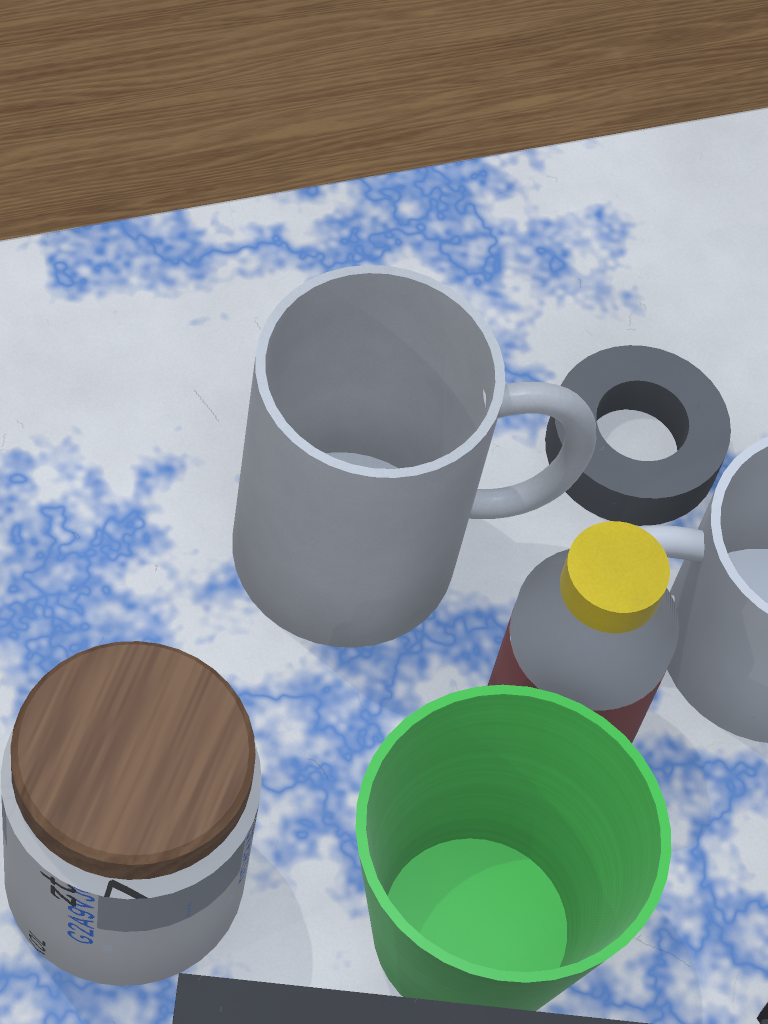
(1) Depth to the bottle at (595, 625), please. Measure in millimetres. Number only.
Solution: 757
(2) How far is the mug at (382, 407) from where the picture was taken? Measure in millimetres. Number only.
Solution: 860
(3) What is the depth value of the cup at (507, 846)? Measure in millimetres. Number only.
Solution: 823
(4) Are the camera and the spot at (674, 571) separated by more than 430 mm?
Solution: Yep
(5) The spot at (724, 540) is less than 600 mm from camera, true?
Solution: Nope
